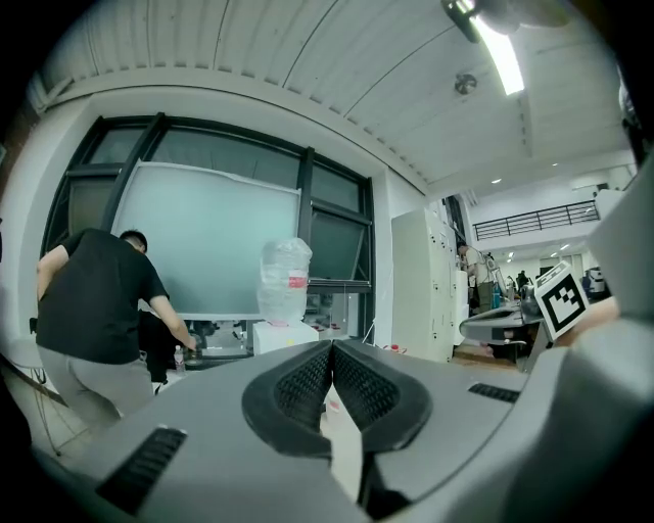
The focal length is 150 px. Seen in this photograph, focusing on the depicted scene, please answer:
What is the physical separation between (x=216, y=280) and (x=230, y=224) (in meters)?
0.473

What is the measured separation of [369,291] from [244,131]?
2254 millimetres

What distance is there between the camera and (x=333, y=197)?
1810 millimetres

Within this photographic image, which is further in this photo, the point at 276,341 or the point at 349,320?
the point at 349,320

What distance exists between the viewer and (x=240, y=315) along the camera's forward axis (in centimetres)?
111.7

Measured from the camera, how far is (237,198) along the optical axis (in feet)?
3.894

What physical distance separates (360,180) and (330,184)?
1.636ft

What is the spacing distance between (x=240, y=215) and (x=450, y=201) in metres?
6.277

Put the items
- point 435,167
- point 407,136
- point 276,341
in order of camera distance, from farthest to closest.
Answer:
1. point 435,167
2. point 407,136
3. point 276,341

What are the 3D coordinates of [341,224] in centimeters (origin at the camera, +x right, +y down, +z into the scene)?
(16.1, -44.2, 179.2)

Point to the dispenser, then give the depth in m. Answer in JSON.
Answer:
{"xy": [284, 334], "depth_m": 0.674}

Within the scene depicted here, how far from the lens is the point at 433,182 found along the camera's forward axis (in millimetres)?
2279

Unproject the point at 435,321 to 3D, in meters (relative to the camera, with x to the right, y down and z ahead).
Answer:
(1.010, 0.563, 1.228)

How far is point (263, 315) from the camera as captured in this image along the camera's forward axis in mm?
725

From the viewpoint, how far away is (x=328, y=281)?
4.898 feet

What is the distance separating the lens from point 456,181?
1.941 meters

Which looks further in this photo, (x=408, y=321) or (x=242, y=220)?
(x=408, y=321)

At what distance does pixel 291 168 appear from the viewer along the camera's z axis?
155.8cm
